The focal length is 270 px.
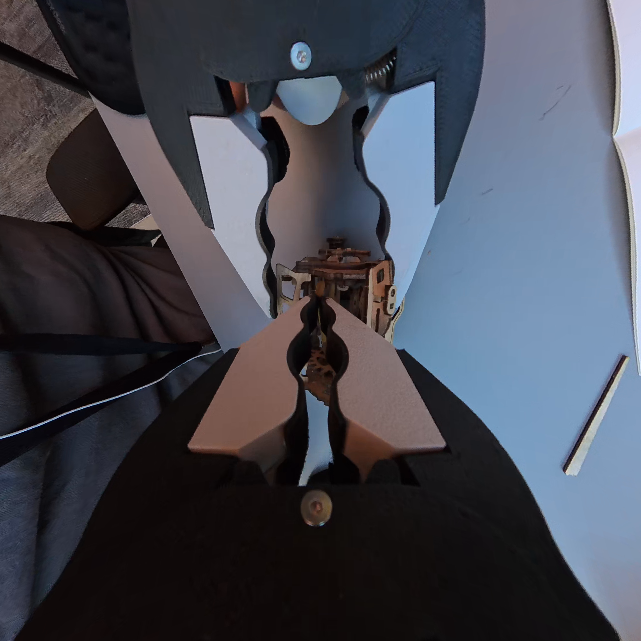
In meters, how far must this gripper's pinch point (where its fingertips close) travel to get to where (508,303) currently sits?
0.136

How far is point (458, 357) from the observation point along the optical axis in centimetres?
20.7

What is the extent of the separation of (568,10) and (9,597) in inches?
17.44

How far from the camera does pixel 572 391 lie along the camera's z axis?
19.6 cm

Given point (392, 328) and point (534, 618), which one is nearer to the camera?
point (534, 618)

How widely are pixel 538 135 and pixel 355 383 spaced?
0.605 ft

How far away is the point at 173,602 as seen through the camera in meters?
0.040

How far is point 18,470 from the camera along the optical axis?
0.167 meters

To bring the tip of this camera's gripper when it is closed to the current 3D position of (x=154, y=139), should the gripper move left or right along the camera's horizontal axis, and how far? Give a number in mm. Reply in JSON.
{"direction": "left", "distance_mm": 124}

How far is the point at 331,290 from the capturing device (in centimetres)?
14.7

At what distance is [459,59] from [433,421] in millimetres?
103

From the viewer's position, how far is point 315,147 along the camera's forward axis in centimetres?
18.2

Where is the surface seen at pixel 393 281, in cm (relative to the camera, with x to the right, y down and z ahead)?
(3.7, -1.9, 13.5)

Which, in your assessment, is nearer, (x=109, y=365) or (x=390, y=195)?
(x=390, y=195)

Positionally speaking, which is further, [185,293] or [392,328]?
[185,293]

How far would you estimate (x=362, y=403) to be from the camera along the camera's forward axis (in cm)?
7.5

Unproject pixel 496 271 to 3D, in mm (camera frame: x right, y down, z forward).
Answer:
(119, -33, 182)

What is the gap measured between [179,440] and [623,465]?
30.9 cm

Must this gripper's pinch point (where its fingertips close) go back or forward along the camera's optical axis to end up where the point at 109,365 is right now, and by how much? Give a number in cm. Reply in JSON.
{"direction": "forward", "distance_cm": 7.1}

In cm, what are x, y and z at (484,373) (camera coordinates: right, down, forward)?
(12.6, 4.1, 20.6)

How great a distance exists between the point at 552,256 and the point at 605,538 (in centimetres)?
24.9

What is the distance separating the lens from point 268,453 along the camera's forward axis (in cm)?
6.8

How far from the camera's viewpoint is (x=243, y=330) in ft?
0.795

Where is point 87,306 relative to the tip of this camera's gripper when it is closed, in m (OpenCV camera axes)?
(-0.194, 0.002, 0.073)

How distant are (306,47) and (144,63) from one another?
0.049m

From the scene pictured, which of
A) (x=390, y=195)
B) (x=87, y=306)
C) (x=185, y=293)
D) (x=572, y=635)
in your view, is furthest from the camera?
(x=185, y=293)

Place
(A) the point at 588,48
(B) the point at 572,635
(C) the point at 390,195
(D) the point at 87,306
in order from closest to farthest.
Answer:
(B) the point at 572,635 < (C) the point at 390,195 < (A) the point at 588,48 < (D) the point at 87,306
